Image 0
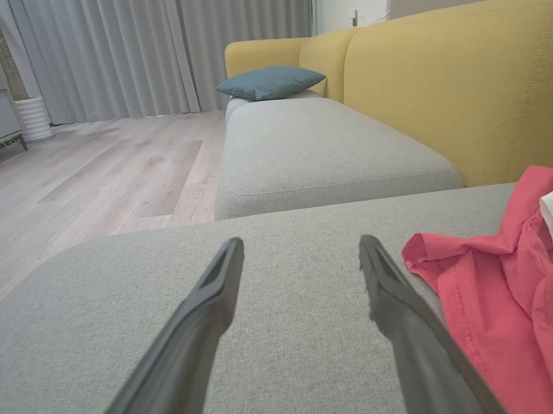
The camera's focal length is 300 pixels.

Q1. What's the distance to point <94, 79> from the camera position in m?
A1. Around 3.341 m

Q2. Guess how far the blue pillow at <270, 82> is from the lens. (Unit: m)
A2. Around 1.605 m

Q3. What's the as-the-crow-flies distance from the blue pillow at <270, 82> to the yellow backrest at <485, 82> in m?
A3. Around 1.191 m

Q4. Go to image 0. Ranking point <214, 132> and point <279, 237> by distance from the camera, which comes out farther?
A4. Point <214, 132>

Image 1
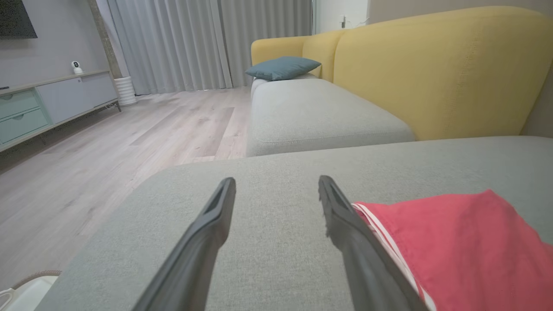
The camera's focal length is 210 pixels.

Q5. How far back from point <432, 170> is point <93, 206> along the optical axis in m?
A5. Around 0.595 m

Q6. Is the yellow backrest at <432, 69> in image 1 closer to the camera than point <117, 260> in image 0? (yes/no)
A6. No

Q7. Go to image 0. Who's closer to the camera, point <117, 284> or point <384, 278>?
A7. Point <384, 278>

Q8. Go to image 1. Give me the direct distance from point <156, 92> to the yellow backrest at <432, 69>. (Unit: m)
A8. Around 3.976 m

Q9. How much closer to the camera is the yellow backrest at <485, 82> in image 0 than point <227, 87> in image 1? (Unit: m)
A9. 2.991 m

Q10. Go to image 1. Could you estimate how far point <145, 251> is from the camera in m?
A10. Around 0.275 m

